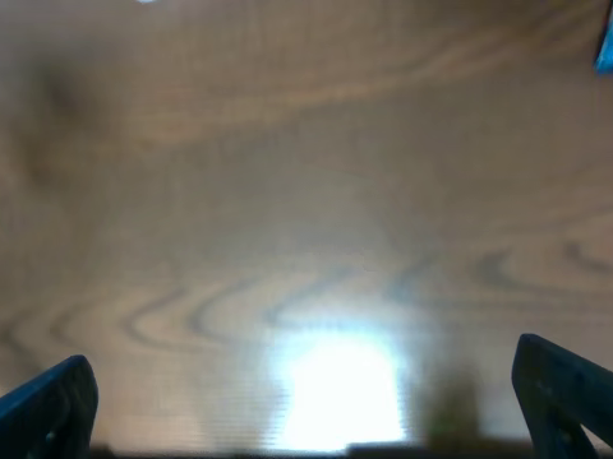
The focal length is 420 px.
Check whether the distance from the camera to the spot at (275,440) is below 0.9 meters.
Yes.
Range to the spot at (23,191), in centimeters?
Estimated at 55.3 centimeters.
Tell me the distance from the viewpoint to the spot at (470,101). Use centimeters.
42.0 centimeters, roughly.
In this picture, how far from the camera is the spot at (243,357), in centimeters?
48.1 centimeters, roughly.
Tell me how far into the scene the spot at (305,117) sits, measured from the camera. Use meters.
Estimated at 0.459 meters.
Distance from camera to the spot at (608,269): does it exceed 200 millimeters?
Yes.
